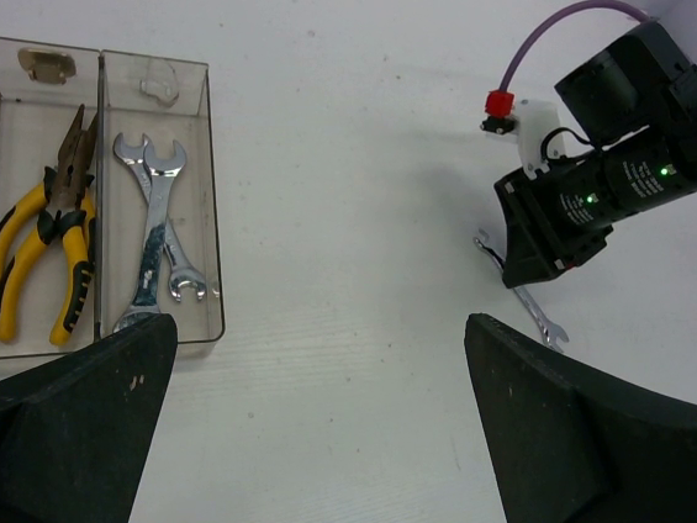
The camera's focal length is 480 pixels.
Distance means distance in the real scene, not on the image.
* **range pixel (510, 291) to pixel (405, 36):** 0.324 m
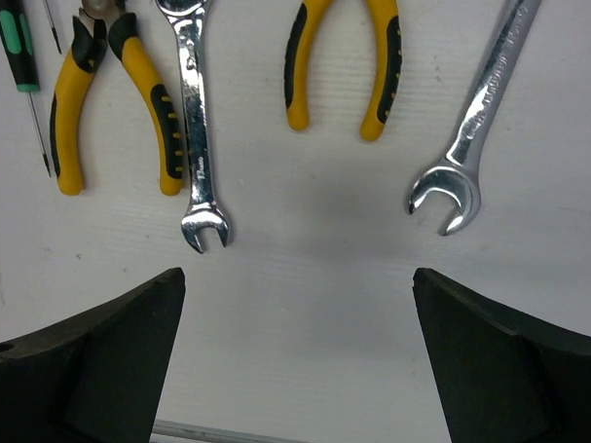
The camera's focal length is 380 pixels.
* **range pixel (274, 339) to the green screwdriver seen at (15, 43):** 0.221 m
